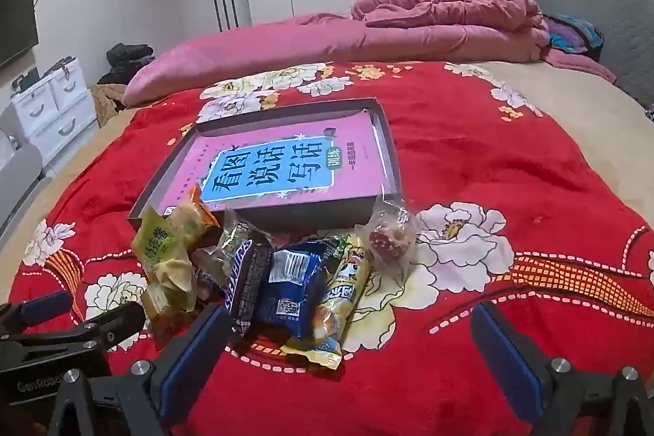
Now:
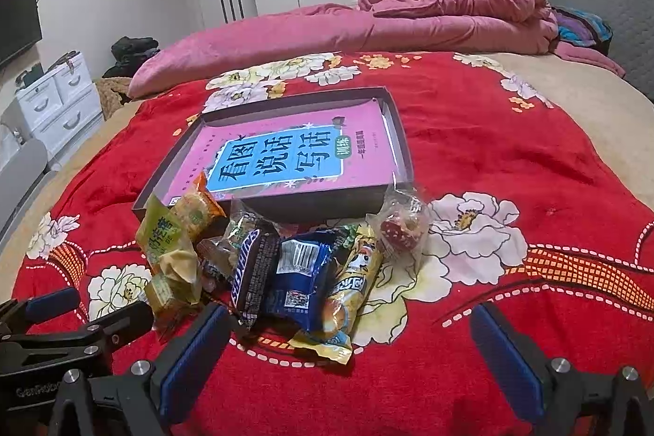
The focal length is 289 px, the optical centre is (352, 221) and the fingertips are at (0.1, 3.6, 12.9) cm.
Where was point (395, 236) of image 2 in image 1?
[382, 246]
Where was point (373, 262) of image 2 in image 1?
[362, 271]
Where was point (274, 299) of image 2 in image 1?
[266, 306]
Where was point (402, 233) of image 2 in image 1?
[390, 243]
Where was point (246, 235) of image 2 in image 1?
[239, 245]
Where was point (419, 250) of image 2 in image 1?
[407, 259]
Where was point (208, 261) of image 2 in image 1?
[203, 270]
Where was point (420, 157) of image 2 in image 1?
[409, 168]
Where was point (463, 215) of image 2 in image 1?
[450, 225]
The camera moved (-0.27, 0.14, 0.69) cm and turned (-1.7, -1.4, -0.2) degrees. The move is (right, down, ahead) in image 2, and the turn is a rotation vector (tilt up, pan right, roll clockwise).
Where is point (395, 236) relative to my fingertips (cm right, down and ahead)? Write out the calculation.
Match in image 1: (382, 246)
Lens distortion: small
Without the rotation = (382, 246) rotated by (1.7, 1.4, 0.2) degrees = (389, 238)
Disparity in x = 389 - 395 = -6 px, too small to triangulate
Depth ≈ 19.9 cm
Right of the camera = (x - centre x) · depth / focal length = (395 - 352) · 19.9 / 289 = 3.0 cm
Down from the camera = (y - centre y) · depth / focal length = (236 - 221) · 19.9 / 289 = 1.0 cm
Offset = (right, down, depth) - fingertips = (3.0, 1.0, 19.9) - (0.1, 3.6, 12.9) = (2.9, -2.6, 7.0) cm
Would the fingertips close on that exact spot? no
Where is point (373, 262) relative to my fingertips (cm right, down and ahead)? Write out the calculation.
Match in image 1: (362, 271)
Lens distortion: small
Without the rotation = (362, 271) rotated by (1.7, 1.4, 0.2) degrees = (369, 262)
Disparity in x = 369 - 373 = -4 px, too small to triangulate
Depth ≈ 20.7 cm
Right of the camera = (x - centre x) · depth / focal length = (373 - 352) · 20.7 / 289 = 1.5 cm
Down from the camera = (y - centre y) · depth / focal length = (262 - 221) · 20.7 / 289 = 2.9 cm
Offset = (right, down, depth) - fingertips = (1.5, 2.9, 20.7) - (0.1, 3.6, 12.9) = (1.4, -0.7, 7.8) cm
Would the fingertips close on that exact spot? no
